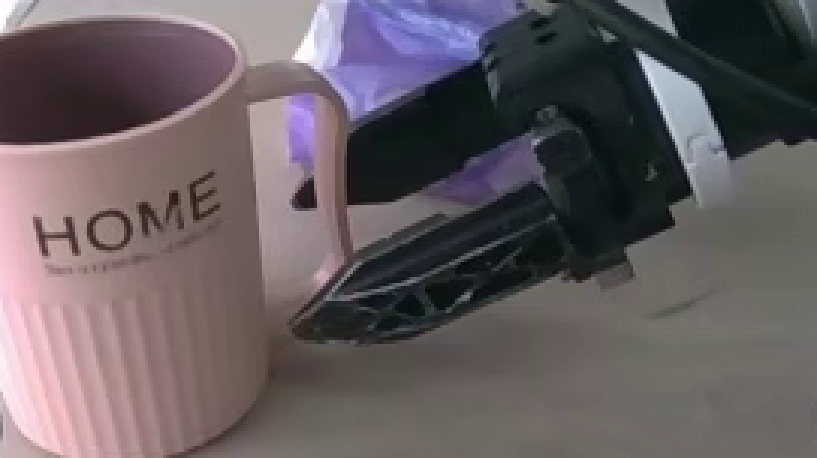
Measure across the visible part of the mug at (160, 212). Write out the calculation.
Physical size ~ 11.0 cm
Edges: (99, 18), (228, 426)
Size in the image = sqrt((228 - 99)**2 + (426 - 18)**2) = 428 px
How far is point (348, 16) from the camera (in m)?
0.411
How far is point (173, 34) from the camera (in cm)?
29.9
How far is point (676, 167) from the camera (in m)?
0.270
